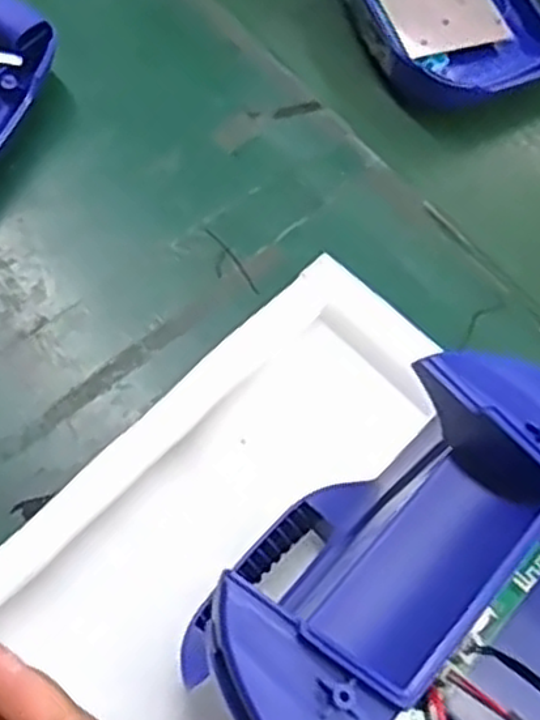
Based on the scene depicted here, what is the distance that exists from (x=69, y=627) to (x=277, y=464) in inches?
5.39

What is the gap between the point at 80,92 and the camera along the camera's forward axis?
553 millimetres

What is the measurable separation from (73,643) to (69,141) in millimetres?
308

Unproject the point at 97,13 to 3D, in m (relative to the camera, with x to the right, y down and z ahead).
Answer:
(-0.120, -0.241, 0.570)

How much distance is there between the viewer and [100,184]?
53.3cm

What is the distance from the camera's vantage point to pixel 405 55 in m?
0.587

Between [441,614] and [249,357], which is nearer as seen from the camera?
[441,614]

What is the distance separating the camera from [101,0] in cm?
57.4

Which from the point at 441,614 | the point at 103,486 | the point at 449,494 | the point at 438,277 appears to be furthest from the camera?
the point at 438,277

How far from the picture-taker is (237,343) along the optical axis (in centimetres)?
46.8

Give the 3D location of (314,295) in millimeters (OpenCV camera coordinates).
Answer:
(23, -37, 490)

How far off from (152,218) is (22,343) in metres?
0.114

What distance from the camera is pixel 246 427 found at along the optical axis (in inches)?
18.60

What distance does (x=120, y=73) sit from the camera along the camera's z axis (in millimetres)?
560

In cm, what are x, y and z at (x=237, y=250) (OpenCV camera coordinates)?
(-2.2, -6.9, 53.5)

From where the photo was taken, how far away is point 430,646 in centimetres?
23.7

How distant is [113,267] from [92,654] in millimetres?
219

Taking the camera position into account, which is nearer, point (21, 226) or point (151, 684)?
point (151, 684)

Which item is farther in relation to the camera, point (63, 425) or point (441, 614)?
point (63, 425)

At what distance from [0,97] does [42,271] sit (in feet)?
0.401

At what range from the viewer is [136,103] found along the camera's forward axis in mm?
555

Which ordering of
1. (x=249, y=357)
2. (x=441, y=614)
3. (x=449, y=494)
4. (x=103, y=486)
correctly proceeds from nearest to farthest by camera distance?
(x=441, y=614) → (x=449, y=494) → (x=103, y=486) → (x=249, y=357)

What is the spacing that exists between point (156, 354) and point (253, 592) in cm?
27.4
